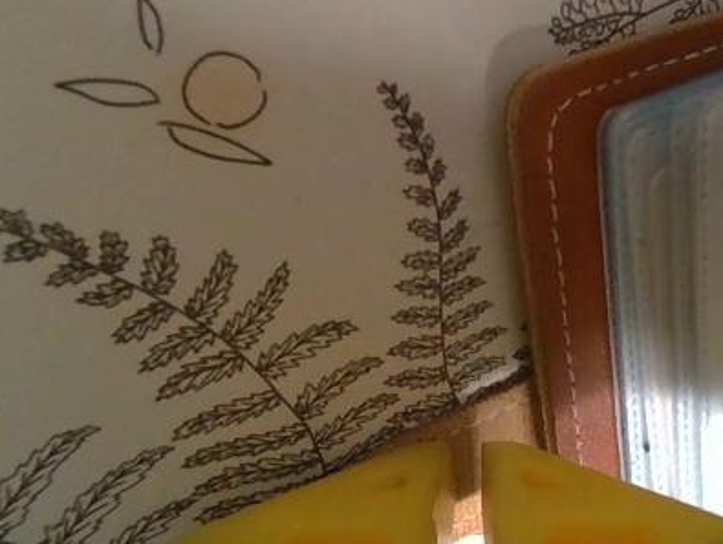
Question: Estimate the distance from the camera to the point at x=193, y=46. Roughly is fine. Don't use digits.
Answer: six centimetres

Question: Say whether the point at x=297, y=506 is located less than 4 centimetres from the camera that shot this. Write 1 for yes and 0 for no.
Answer: 0

Question: Give me the range from the camera to the point at x=317, y=510. Roughly is fine. Don't use digits.
Answer: seven centimetres

Question: Estimate the camera's range to the point at x=246, y=242. Roughly is fine. Don't use digits.
Answer: seven centimetres

Question: How much distance lies between the point at x=597, y=233 and the point at x=317, y=510, point to point? Roughly is fine. Don't use digits.
Answer: four centimetres

Question: Along the viewing direction, how far away is the point at x=130, y=213? Roughly is fine. Don't use digits.
Answer: seven centimetres

Question: Estimate the distance from the camera to the point at x=301, y=493. Roughly is fine. Don't use digits.
Answer: eight centimetres

